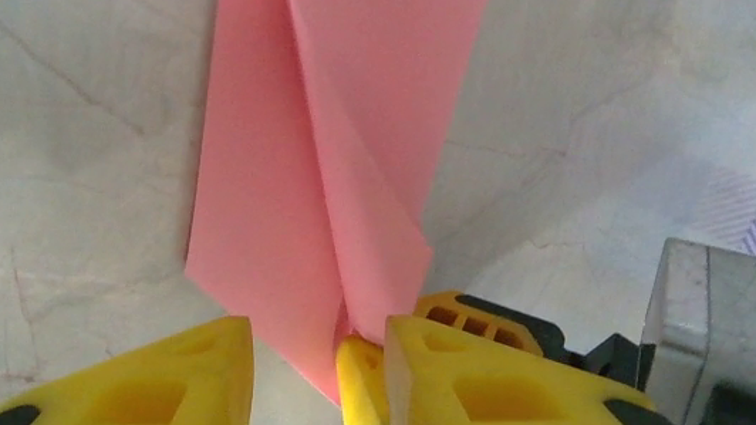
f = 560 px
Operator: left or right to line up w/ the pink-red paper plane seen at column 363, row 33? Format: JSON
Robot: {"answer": "right"}
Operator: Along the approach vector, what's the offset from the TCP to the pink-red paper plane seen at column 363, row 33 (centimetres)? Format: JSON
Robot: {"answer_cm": 9.2}
